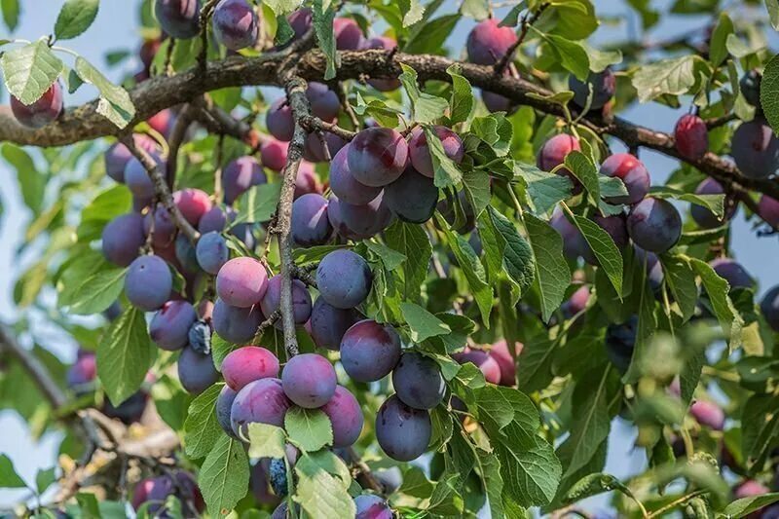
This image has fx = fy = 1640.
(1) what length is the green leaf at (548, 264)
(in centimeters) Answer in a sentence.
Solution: The longest measurement of the green leaf at (548, 264) is around 6.5 centimetres.
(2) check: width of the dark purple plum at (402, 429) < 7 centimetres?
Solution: Yes
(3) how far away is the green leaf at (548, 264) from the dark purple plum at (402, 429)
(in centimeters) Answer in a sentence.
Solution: The actual distance between the dark purple plum at (402, 429) and the green leaf at (548, 264) is close to 15.4 centimetres.
